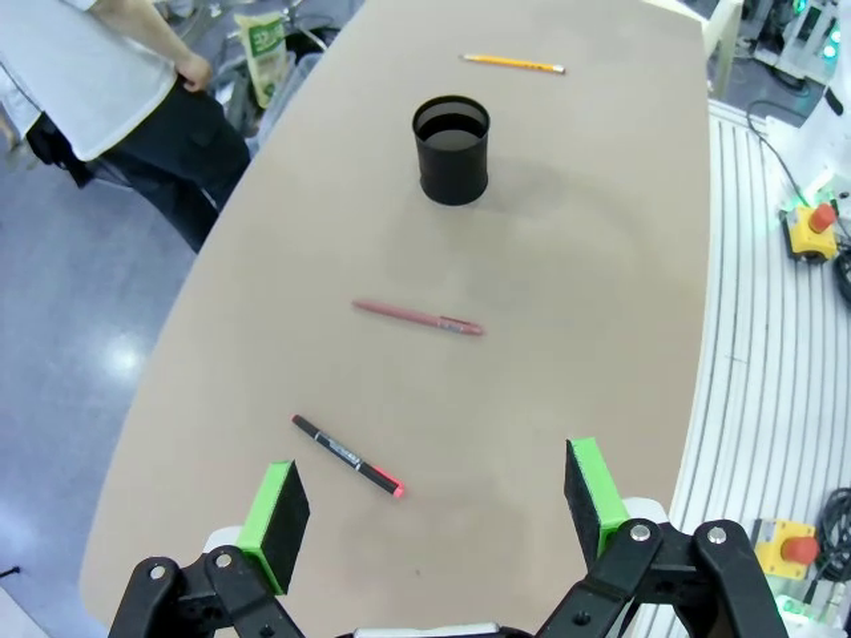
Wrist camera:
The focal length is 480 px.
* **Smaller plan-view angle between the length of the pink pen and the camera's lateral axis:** 16 deg
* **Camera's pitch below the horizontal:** 69 deg
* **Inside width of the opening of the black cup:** 7.6 cm
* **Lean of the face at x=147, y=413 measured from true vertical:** 90 deg
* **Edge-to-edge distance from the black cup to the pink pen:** 13.2 cm
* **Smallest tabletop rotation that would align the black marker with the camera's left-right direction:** 32 deg
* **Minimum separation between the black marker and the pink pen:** 13.1 cm
